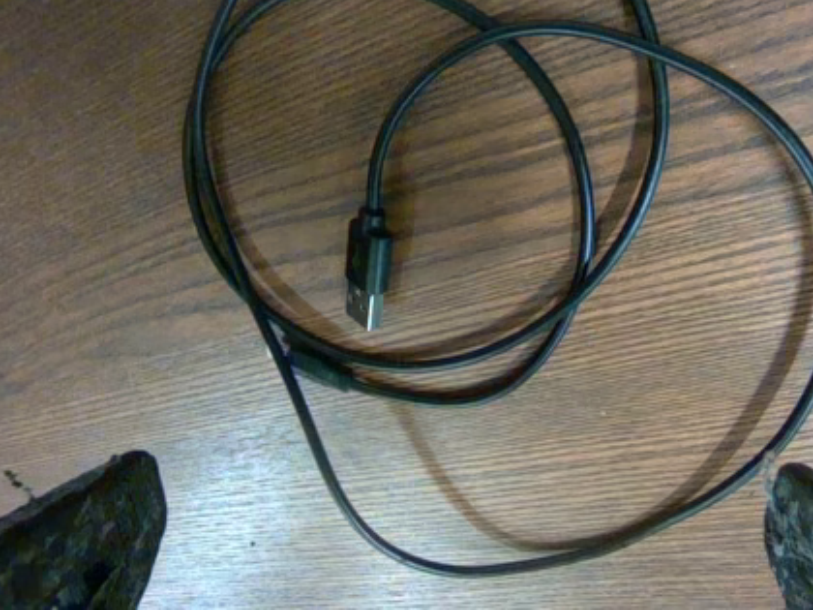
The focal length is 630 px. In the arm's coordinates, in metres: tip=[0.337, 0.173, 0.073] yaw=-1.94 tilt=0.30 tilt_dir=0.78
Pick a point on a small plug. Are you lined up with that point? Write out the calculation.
Small plug: pixel (366, 231)
Going straight down, the gripper lands at: (552, 310)
Offset right in the image: about -0.050 m
Offset up in the image: about 0.018 m
Image right, in the arm's axes = (cos(yaw), sin(yaw)) = (cos(-1.94), sin(-1.94)) = (-0.361, -0.933)
Image up, in the arm's axes = (-sin(yaw), cos(yaw)) = (0.933, -0.361)
Move = offset right * image right + offset up * image up = -0.050 * (-0.361, -0.933) + 0.018 * (0.933, -0.361) = (0.035, 0.040) m
New position = tip + move = (0.337, 0.173) + (0.035, 0.040) = (0.372, 0.213) m
Distance to move = sqrt(0.035^2 + 0.040^2) = 0.053 m
Lined up (within 0.02 m)? 0.053 >= 0.02, so no
